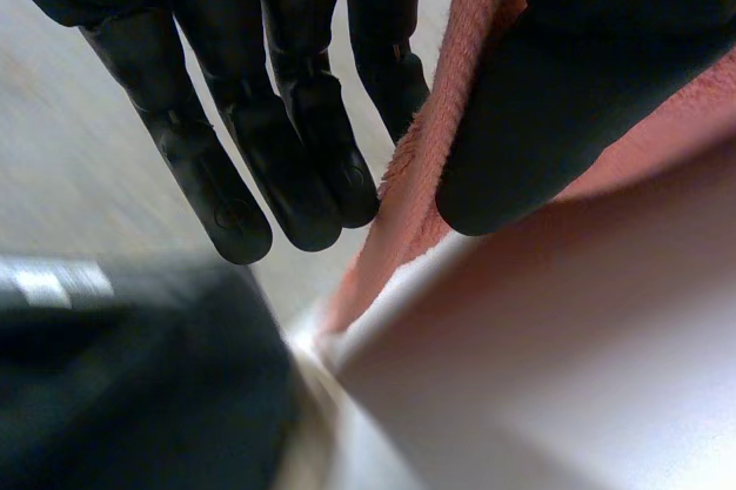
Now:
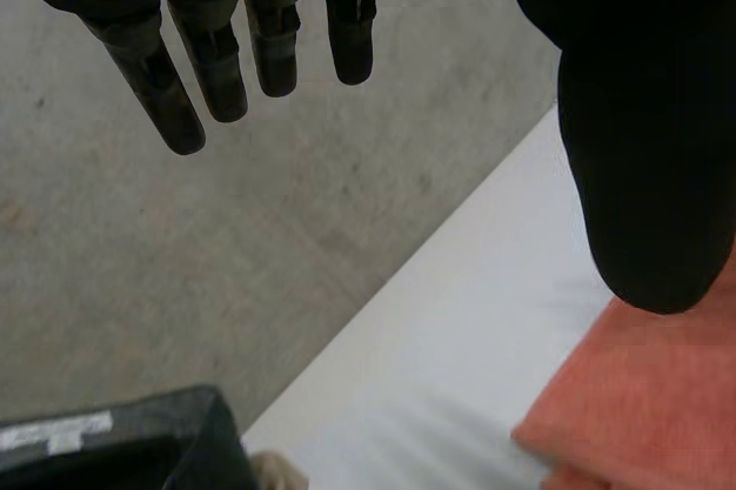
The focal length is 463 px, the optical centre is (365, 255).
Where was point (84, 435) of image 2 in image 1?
[71, 288]
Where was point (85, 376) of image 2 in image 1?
hidden
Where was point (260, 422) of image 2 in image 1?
hidden
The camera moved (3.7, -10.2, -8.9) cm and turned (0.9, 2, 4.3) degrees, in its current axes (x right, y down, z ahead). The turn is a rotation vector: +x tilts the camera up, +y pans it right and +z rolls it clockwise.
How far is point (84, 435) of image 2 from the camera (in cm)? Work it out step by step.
In image 1: (71, 288)
Lens distortion: small
Without the rotation = (71, 288) rotated by (-0.9, -2, -4.3) degrees = (51, 319)
Parallax in y = 319 - 435 = -116 px
Pixels from centre = 319 - 255 = 64 px
Depth = (focal length * move down - pixels from centre * move ahead) / parallax = (463 * (-10.2) - 64 * (-8.9)) / (-116) = (-4722.6 - (-569.6)) / (-116) = -4153 / (-116) = 35.8 cm
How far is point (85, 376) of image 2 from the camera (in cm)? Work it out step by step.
In image 1: hidden, so can't triangulate
Depth ~ 58.1 cm
